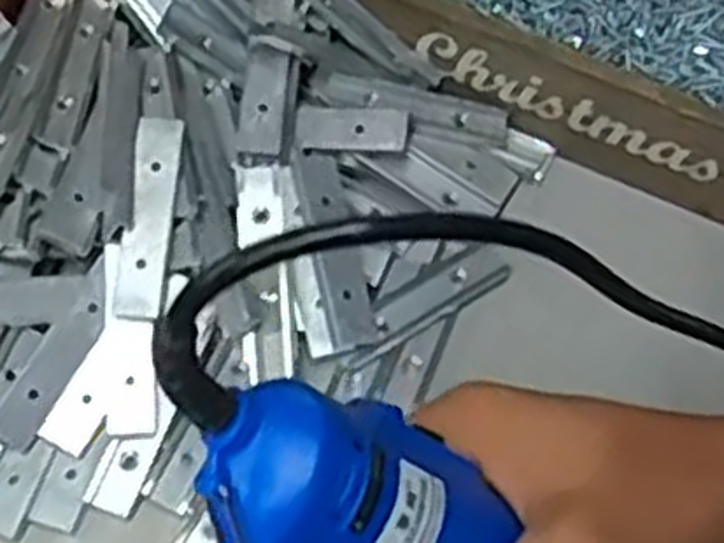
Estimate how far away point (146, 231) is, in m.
0.460
